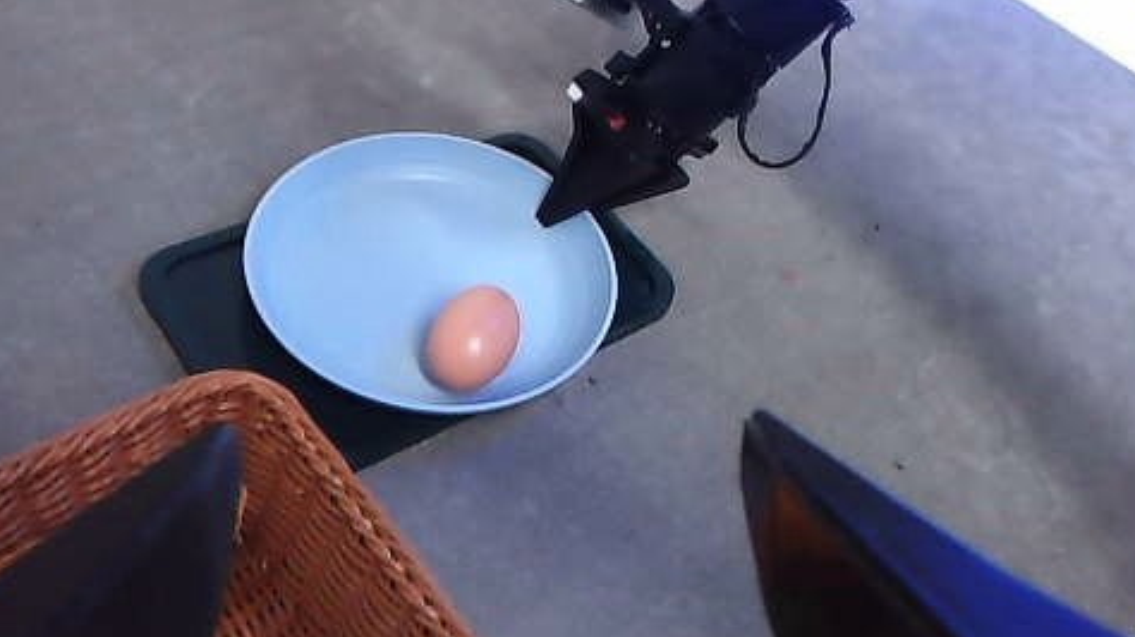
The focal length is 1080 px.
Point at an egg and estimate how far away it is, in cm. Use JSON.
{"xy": [470, 336], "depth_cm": 55.9}
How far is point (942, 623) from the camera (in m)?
0.081
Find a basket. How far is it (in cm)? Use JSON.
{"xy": [307, 568], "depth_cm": 45.7}
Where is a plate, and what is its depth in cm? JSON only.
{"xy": [372, 245], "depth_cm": 62.8}
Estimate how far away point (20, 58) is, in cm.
70.4
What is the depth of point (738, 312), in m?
0.652
